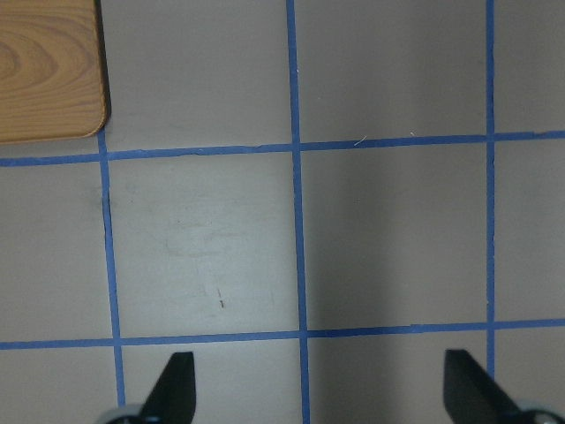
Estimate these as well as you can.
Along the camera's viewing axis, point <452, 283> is 0.52 meters out.
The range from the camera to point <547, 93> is 0.50 meters.
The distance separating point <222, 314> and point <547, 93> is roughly 0.49 meters.
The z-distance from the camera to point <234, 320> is 0.53 meters.
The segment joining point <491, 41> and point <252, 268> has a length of 0.41 meters.
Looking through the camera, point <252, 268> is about 0.52 meters away.
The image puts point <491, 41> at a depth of 0.50 meters.
